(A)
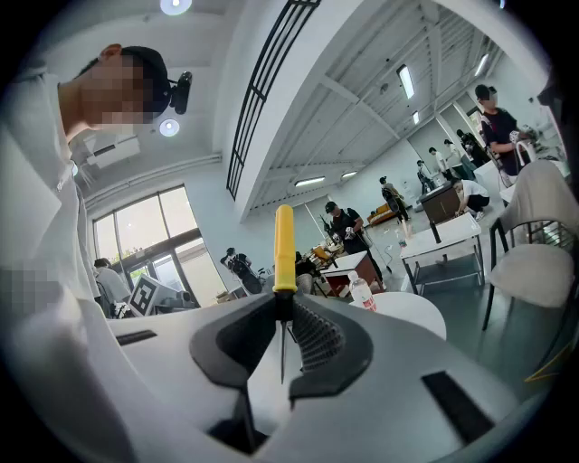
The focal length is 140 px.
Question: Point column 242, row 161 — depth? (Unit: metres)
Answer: 2.6

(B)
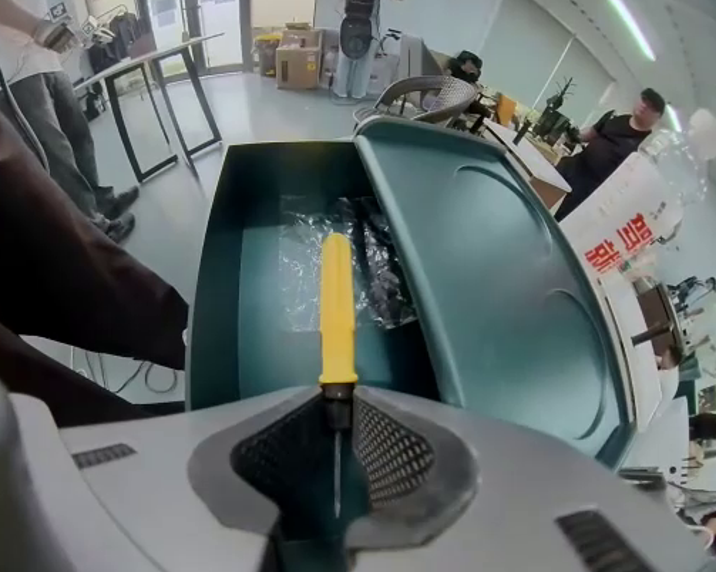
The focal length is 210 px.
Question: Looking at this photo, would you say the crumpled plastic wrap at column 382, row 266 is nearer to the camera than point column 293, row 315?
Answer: No

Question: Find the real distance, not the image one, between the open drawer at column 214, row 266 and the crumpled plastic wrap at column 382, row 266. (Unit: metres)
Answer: 0.1

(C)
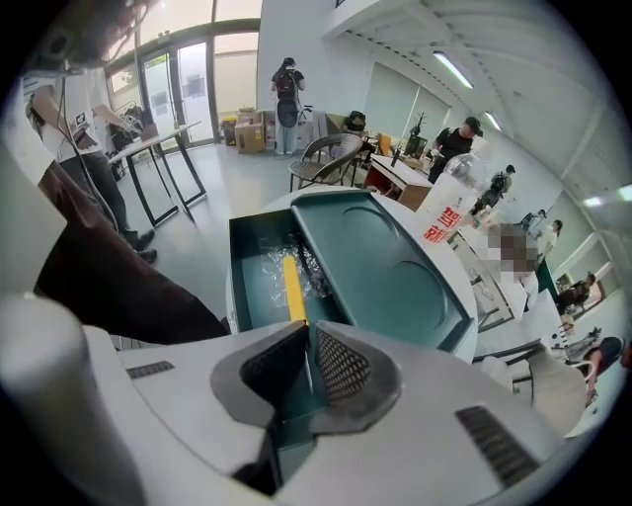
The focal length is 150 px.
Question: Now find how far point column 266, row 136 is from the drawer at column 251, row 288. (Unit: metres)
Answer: 3.2

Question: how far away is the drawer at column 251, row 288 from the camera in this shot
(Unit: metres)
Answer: 0.2

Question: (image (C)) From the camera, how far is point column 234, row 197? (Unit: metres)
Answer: 1.5

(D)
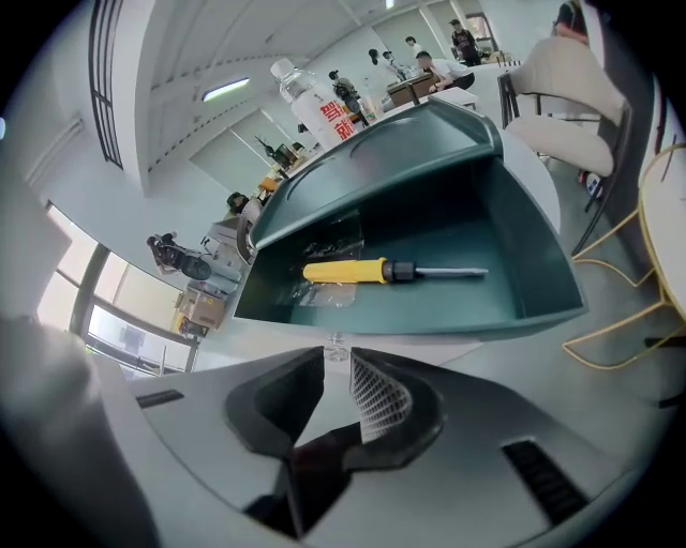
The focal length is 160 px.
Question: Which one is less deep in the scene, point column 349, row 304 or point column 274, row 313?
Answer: point column 349, row 304

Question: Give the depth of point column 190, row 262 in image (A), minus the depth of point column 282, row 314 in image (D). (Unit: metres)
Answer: 3.0

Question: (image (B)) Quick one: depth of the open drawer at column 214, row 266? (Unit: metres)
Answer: 0.1

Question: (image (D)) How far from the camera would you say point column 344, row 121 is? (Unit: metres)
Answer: 0.2

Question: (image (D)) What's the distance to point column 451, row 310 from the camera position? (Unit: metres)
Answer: 0.1

